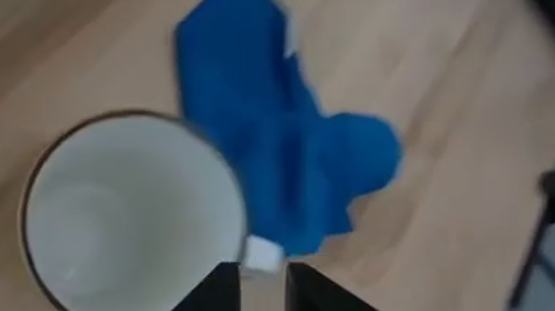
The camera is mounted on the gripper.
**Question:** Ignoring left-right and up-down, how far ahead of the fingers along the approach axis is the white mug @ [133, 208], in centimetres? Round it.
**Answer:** 9

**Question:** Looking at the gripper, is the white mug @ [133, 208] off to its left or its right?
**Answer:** left

